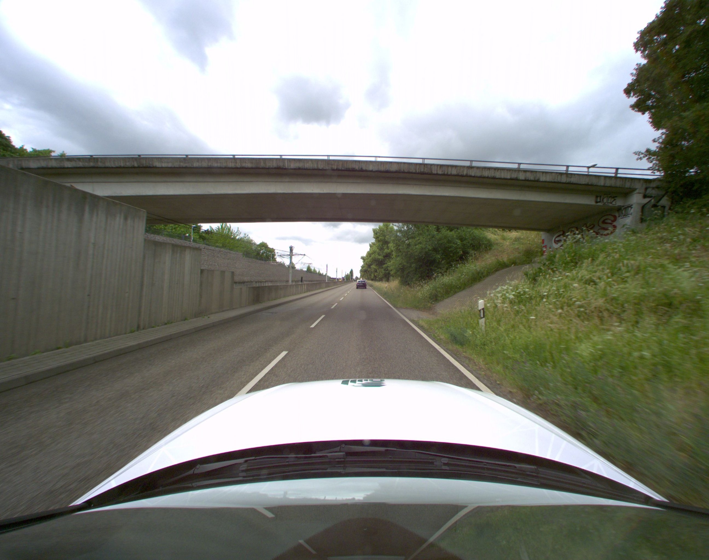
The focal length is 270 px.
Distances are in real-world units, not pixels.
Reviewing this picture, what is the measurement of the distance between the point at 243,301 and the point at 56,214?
8.73 m

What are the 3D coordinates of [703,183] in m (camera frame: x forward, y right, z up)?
(9.76, 12.66, 3.44)

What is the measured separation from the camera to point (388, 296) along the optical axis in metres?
20.9

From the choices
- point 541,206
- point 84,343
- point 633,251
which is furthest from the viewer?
point 541,206

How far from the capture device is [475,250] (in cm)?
1958

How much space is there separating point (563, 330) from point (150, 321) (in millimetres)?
10133

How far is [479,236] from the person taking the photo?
67.9ft

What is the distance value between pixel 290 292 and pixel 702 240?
72.4 ft

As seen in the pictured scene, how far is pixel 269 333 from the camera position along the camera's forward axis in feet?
25.3

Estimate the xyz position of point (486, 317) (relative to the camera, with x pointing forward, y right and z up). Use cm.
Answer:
(655, 314, -96)

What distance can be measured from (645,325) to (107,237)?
11.1m

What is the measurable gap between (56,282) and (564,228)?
1894cm

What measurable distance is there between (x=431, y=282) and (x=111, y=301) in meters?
16.9

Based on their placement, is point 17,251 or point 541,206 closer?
point 17,251

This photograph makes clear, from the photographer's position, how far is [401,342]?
646 centimetres

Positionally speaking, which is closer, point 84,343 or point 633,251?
point 84,343

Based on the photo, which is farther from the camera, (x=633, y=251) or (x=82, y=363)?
(x=633, y=251)

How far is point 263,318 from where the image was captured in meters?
10.9

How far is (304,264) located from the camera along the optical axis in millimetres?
40611

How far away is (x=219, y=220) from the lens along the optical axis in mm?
14586

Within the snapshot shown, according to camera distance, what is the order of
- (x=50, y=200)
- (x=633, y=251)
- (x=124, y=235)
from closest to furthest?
(x=50, y=200), (x=124, y=235), (x=633, y=251)

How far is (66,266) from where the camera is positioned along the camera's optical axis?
545cm

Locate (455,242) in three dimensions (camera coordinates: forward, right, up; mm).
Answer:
(19561, 7079, 2602)
